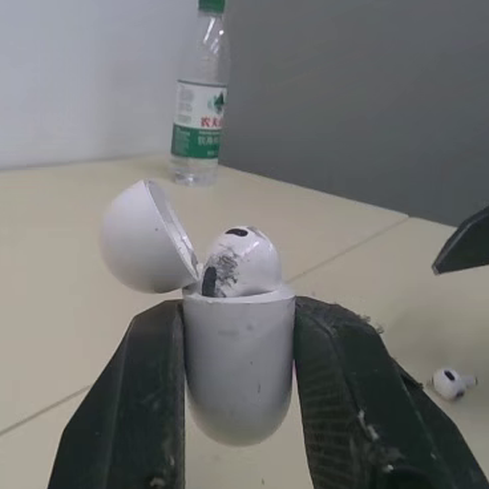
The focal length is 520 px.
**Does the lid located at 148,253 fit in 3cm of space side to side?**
Yes

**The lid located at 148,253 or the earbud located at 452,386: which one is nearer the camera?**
The lid

